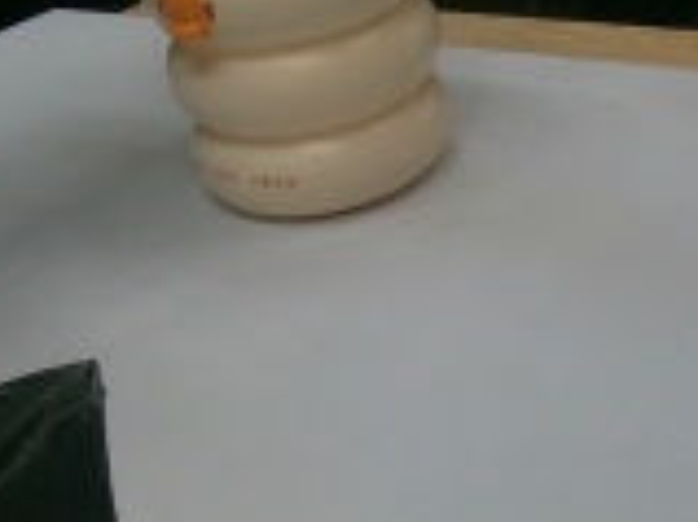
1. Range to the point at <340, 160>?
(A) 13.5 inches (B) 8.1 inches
A
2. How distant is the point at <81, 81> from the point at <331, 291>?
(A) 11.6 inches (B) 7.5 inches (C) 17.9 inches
A
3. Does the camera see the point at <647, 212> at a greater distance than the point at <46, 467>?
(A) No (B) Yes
B
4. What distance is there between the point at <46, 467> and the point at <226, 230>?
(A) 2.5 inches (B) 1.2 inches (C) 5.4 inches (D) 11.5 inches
D
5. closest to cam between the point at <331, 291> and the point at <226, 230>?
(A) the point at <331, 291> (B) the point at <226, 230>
A
